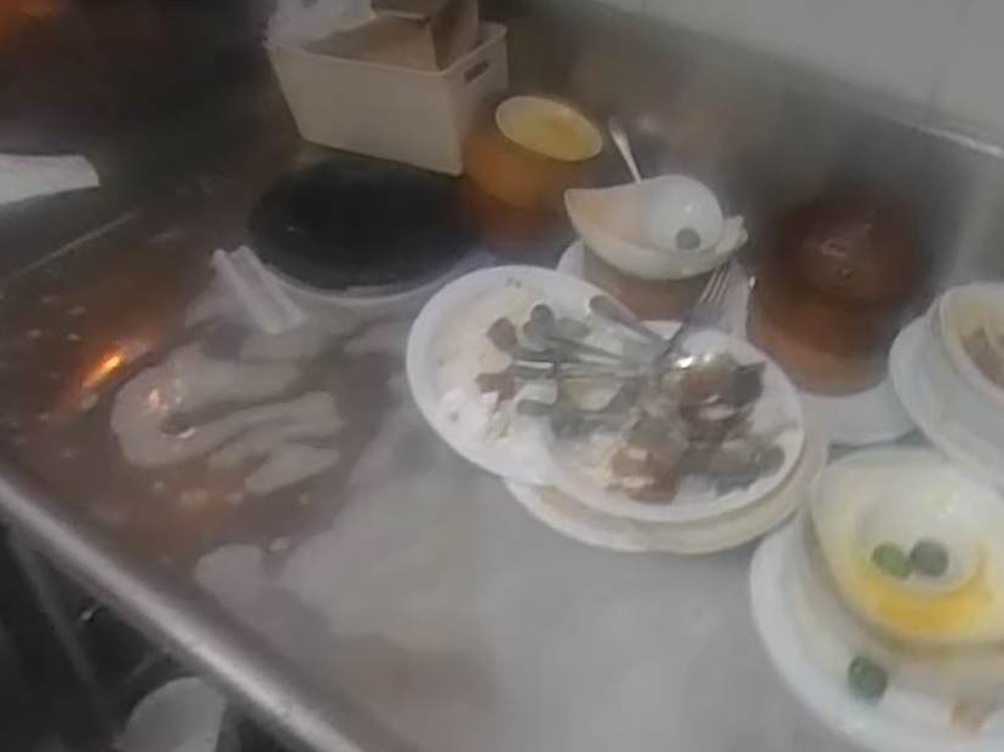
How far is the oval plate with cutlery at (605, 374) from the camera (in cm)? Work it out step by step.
Opposite edges: (411, 332), (791, 471)
Physical size ~ 34.4 cm
Size in pixels = sqrt((791 - 411)**2 + (471 - 332)**2) = 405 px
Focal length ~ 940 px
Depth = focal length * physical size / size in pixels = 940 * 34.4 / 405 = 79.8 cm
